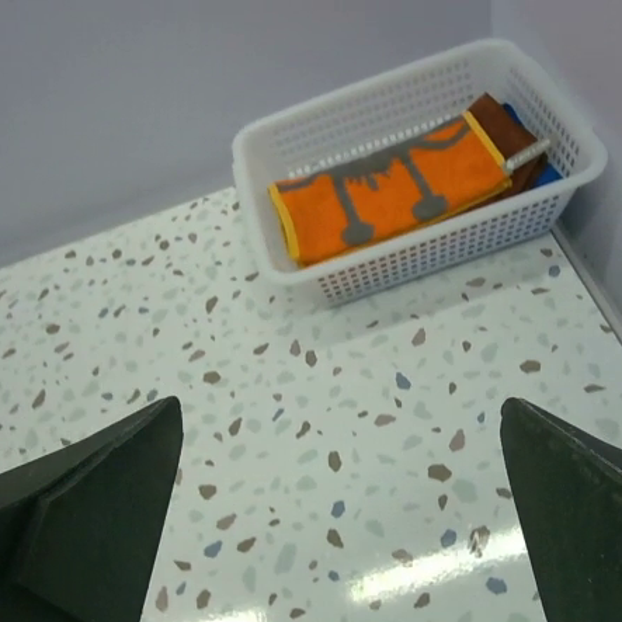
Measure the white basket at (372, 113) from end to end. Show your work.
Real size ≈ 34.4 cm
Opposite edges: (248, 229), (575, 113)
Size in the image = sqrt((575 - 248)^2 + (229 - 113)^2) = 347 px
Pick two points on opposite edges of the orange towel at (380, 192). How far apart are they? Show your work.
Real size ≈ 24.6 cm
Opposite edges: (283, 229), (497, 150)
Size in the image = sqrt((497 - 283)^2 + (229 - 150)^2) = 228 px
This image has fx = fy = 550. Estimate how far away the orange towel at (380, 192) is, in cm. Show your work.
Depth = focal length * real size / size in the image = 550 * 24.6 / 228 = 59.3 cm
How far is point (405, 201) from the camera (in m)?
0.604
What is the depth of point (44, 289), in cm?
74.1
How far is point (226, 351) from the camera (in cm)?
61.8
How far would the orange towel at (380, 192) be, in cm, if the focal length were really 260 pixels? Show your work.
Depth = focal length * real size / size in the image = 260 * 24.6 / 228 = 28.1 cm
